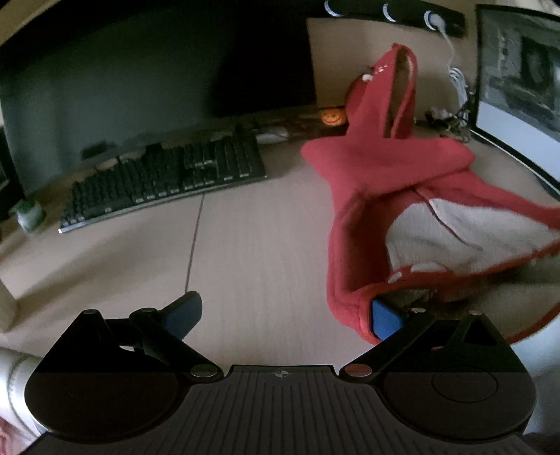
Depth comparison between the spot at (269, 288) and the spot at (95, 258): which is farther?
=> the spot at (95, 258)
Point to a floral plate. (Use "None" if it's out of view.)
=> None
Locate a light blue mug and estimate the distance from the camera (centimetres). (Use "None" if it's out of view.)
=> None
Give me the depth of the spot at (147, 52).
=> 33.3 cm
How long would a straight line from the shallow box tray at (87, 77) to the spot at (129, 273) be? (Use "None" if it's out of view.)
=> None
